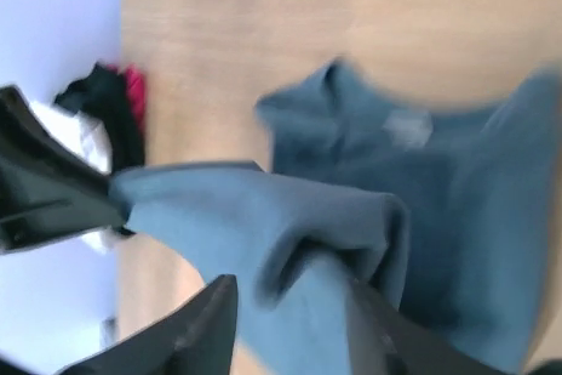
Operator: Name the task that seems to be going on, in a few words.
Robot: Folding a blue garment
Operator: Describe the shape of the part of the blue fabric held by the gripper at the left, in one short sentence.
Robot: It is pulled up into a narrow point that widens into loose folds.
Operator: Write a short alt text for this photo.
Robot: Gripper holding blue fabric over a wooden surface
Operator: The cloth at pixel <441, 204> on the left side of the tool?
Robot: No.
